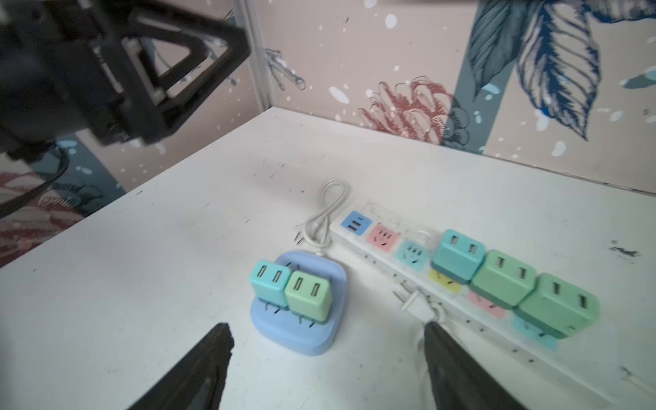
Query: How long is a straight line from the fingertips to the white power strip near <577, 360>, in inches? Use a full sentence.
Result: From the fingertips, the distance to the white power strip near <577, 360> comes to 10.4 inches.
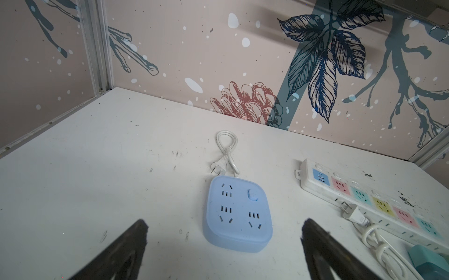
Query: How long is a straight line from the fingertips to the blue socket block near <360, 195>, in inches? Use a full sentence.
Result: From the fingertips, the distance to the blue socket block near <360, 195> comes to 14.9 inches.
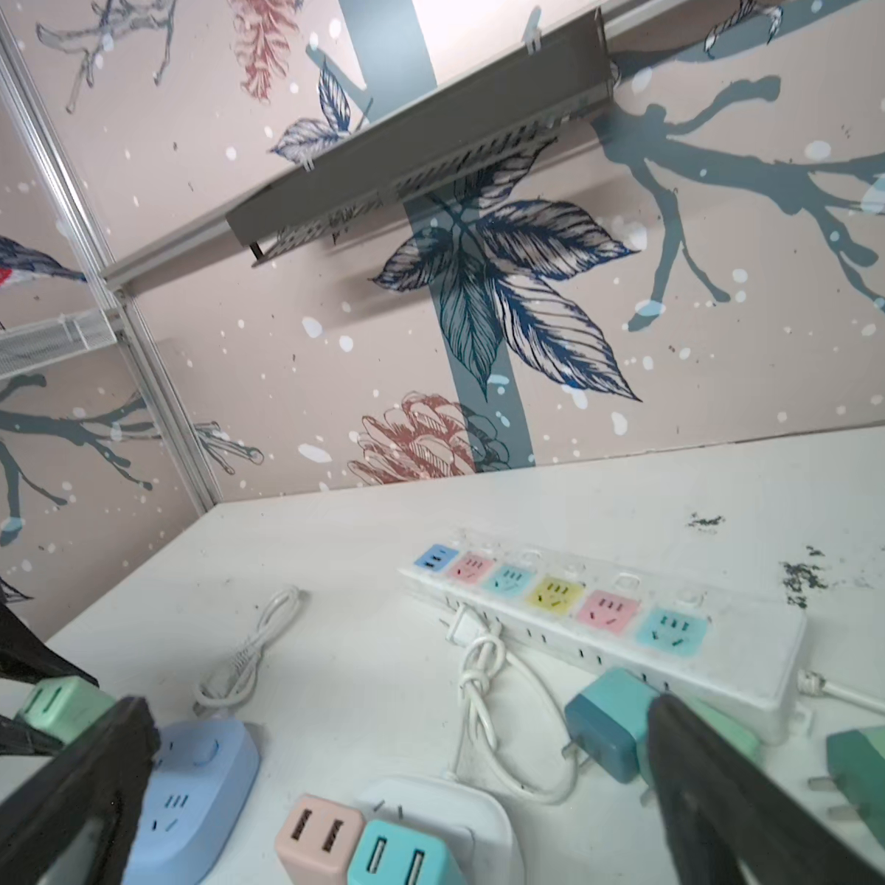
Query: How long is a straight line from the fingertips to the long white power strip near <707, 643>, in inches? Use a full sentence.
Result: From the fingertips, the distance to the long white power strip near <707, 643> comes to 11.1 inches.
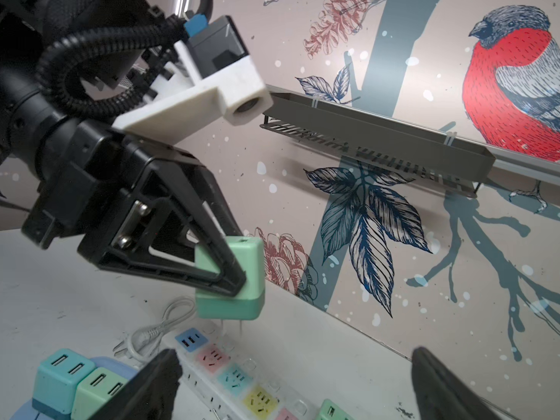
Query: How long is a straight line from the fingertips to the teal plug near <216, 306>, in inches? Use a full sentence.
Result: From the fingertips, the distance to the teal plug near <216, 306> comes to 3.2 inches.
